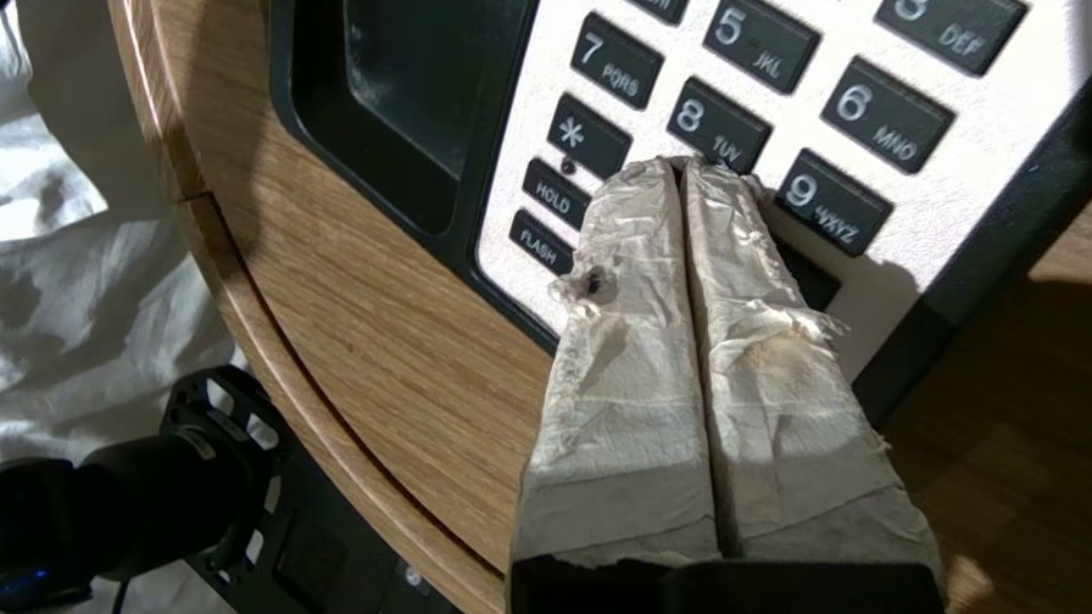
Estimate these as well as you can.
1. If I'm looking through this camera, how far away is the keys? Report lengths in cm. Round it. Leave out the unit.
11
